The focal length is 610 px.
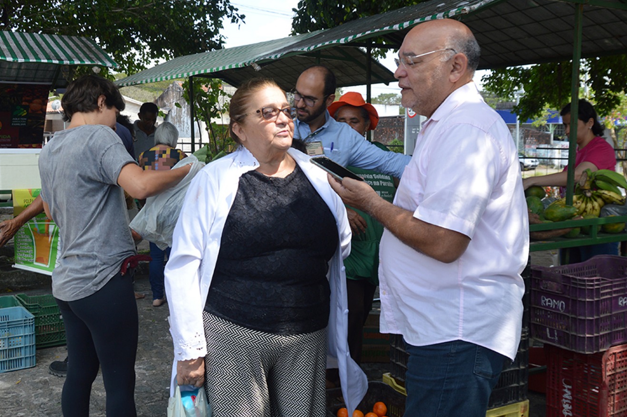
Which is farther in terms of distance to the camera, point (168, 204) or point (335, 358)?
point (168, 204)

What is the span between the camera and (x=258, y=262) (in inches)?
92.1

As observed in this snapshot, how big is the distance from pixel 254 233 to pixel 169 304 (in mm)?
425

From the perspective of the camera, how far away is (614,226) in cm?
405

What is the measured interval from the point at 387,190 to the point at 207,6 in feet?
33.4

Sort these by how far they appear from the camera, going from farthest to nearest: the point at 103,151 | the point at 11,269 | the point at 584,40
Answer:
the point at 11,269 → the point at 584,40 → the point at 103,151

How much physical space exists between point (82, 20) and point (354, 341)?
33.5ft

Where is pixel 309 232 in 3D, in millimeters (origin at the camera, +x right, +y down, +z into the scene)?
(-15, 97, 2402)

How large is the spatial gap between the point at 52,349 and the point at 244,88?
400cm

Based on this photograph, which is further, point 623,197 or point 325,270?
point 623,197

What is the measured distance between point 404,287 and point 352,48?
6390 millimetres

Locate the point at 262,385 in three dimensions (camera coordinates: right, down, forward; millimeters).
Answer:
(-202, 701, 2410)

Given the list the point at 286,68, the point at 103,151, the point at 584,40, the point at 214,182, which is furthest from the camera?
the point at 286,68

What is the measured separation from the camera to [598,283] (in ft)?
9.95

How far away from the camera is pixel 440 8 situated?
4.21 metres

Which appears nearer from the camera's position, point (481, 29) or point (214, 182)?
point (214, 182)

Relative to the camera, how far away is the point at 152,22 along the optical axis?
40.3 ft

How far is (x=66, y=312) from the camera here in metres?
2.96

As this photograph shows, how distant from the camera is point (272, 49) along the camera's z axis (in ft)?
24.8

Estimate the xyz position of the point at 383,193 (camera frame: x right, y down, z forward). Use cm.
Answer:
(45, -10, 392)

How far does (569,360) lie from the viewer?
10.8 feet

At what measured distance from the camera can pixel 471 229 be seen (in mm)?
1803

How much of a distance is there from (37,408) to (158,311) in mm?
2262
